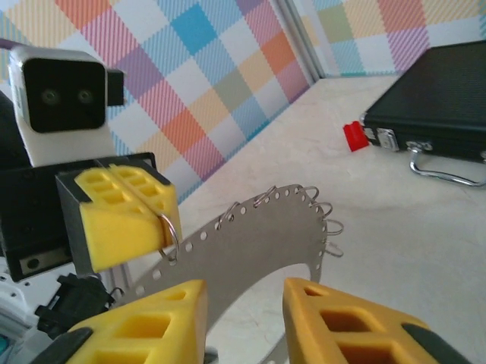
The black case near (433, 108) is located 43 centimeters from the end effector's fingertips.
